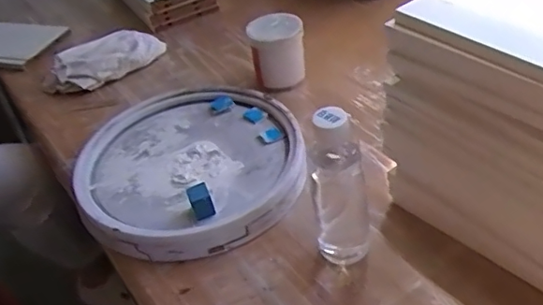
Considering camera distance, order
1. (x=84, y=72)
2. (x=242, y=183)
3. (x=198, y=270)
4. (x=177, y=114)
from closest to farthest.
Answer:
1. (x=198, y=270)
2. (x=242, y=183)
3. (x=177, y=114)
4. (x=84, y=72)

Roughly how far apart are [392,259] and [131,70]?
0.579 m

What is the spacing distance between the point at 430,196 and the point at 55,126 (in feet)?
1.881

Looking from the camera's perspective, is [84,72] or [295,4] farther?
[295,4]

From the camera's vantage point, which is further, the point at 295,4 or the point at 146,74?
the point at 295,4

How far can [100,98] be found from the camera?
91.5 centimetres

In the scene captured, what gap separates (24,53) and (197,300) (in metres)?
0.658

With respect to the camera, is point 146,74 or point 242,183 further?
point 146,74

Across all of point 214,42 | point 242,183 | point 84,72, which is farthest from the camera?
point 214,42

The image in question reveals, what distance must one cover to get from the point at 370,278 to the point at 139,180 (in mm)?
320

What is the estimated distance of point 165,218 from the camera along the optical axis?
65.2cm

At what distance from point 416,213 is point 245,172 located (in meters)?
0.215

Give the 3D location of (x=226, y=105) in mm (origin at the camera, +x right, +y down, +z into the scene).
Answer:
(-67, -70, 806)

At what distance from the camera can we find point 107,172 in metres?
0.726

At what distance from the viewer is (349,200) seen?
1.892 feet

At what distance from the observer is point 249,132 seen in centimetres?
75.7

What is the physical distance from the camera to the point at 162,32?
1086 mm

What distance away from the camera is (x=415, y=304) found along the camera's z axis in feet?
1.772

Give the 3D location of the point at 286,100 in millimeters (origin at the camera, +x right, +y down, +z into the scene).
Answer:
(23, -82, 859)

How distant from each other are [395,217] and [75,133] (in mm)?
509

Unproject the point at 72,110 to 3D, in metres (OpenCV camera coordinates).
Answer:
(-0.330, -0.069, 0.907)

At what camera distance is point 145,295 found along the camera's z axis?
23.60 inches

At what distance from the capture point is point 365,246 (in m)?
0.589
